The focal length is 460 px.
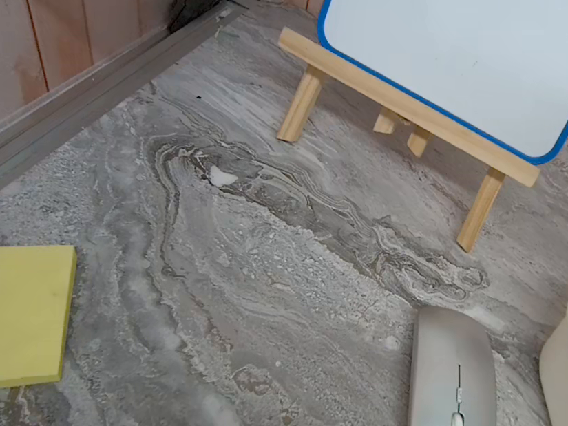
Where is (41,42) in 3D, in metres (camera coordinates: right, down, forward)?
(-0.185, -0.129, 0.457)

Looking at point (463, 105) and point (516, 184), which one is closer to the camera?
point (463, 105)

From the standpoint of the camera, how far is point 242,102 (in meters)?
0.446

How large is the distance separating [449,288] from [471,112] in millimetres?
127

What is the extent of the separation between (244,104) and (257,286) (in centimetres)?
18.5

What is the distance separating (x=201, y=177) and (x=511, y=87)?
0.239 m

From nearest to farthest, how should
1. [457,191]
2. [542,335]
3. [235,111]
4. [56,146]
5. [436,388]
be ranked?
[436,388] < [542,335] < [56,146] < [457,191] < [235,111]

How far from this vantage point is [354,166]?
1.351 ft

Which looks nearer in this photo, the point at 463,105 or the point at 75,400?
the point at 75,400

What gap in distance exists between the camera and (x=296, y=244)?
1.144ft

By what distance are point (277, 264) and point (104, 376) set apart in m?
0.114

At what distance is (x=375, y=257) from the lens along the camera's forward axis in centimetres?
34.8

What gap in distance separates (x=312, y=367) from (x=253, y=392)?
36mm

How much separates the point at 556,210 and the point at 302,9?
15.24 inches

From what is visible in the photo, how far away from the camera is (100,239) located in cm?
33.6

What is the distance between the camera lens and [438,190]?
0.407m

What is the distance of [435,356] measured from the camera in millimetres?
274

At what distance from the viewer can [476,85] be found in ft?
1.058

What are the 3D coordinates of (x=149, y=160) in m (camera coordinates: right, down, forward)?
(-0.091, -0.035, 0.385)

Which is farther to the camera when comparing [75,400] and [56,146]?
[56,146]

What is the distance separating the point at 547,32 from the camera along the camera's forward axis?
0.293m

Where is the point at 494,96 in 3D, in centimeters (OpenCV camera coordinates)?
(15.3, -8.2, 31.8)

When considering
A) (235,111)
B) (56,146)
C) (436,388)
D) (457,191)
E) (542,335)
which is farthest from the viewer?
(235,111)
